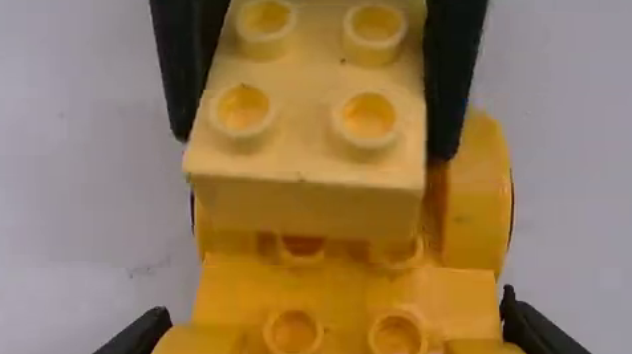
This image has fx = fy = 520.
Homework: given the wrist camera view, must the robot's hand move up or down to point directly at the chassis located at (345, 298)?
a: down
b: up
b: up
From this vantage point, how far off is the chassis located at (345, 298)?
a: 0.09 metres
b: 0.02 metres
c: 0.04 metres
a: 0.09 metres
